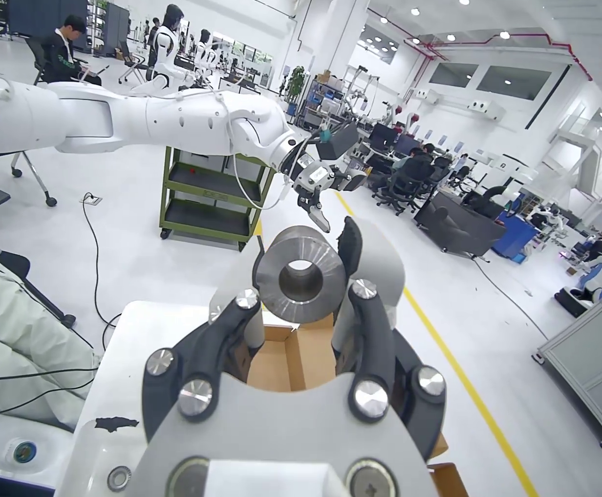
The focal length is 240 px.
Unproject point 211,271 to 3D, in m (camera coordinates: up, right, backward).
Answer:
(-0.152, -0.601, -1.547)

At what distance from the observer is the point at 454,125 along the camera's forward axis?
5970mm

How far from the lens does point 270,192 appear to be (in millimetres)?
2673

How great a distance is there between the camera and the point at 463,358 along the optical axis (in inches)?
70.91

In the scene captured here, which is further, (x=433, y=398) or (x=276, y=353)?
(x=276, y=353)

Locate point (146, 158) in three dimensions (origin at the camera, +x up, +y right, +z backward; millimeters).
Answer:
(943, -1626, -2322)

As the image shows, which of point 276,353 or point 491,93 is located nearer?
point 276,353

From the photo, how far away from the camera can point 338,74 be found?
507.9cm

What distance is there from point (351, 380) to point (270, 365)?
0.616m

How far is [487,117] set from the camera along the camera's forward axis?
214.28 inches

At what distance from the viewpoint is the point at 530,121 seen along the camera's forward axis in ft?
15.711

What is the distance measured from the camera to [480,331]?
213.2cm

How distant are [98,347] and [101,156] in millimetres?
1968

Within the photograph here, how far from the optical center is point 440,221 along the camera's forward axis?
3138 millimetres

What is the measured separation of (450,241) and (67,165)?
4159mm

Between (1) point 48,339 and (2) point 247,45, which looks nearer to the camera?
(1) point 48,339

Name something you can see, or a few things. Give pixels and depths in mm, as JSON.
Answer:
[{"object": "steel sleeve", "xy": [333, 277], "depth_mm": 107}]

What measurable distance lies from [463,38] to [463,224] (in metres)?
5.950
